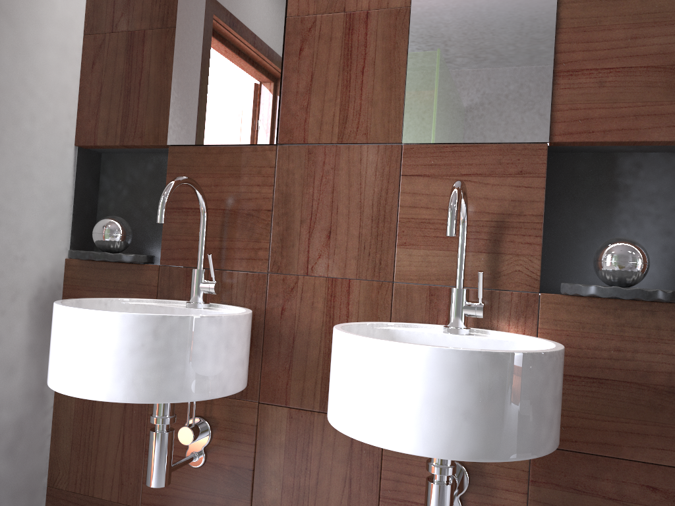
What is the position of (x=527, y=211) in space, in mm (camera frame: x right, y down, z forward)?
(405, -88, 1245)

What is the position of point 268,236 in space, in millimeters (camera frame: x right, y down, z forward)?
(-170, -40, 1439)

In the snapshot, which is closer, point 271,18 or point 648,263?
point 648,263

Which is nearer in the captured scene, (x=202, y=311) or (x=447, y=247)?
(x=447, y=247)

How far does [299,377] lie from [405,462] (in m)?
0.31

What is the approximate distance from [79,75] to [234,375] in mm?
1018

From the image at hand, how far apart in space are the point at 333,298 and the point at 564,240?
1.79 feet

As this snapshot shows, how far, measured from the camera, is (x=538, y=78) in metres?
1.25

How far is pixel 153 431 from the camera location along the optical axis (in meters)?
1.31

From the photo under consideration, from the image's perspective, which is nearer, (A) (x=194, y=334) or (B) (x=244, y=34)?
(A) (x=194, y=334)

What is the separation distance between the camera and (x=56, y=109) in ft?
5.19

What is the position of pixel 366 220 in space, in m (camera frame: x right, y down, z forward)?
(0.07, -0.08, 1.36)

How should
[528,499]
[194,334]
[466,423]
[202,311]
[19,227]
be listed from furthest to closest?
[19,227] > [202,311] > [528,499] > [194,334] > [466,423]

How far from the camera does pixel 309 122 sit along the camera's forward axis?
1.42 m

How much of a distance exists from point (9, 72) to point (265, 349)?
3.05 ft

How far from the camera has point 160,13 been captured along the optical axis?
5.17ft

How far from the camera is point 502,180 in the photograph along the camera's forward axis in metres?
1.26

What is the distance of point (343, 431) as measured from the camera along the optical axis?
3.20ft

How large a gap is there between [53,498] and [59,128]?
1020mm

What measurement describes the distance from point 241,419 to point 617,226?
3.23 ft

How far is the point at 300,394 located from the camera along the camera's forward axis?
1.39m

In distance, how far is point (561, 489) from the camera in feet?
3.92

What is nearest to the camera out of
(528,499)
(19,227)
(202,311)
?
(528,499)
